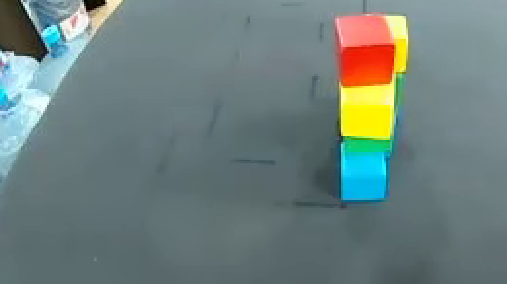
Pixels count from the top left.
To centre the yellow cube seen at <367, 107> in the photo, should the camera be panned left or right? Right
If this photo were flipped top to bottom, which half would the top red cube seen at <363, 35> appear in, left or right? Right
